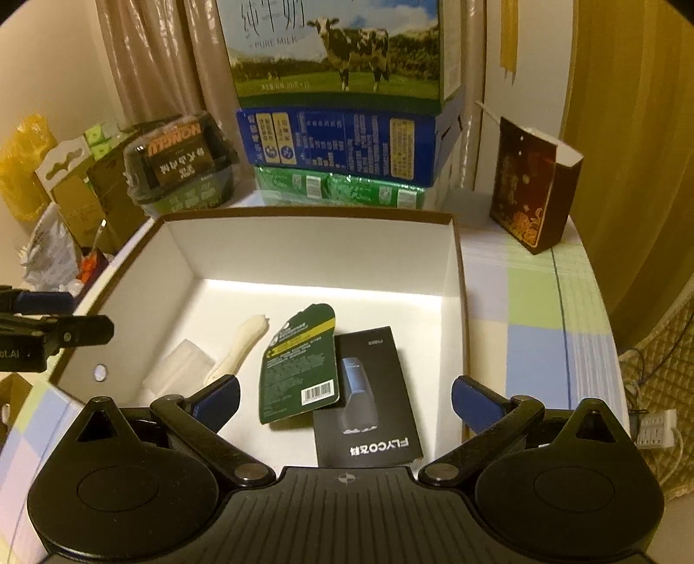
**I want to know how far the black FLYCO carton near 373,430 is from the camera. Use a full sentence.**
The camera depth at the black FLYCO carton near 373,430 is 229 millimetres.

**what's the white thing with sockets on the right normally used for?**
plugging in electrical devices

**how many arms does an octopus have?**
eight

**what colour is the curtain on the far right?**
golden brown

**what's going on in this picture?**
a black gripper is held over an open white box with a few packaged items in it, on a checked tabletop with more boxes stacked behind.

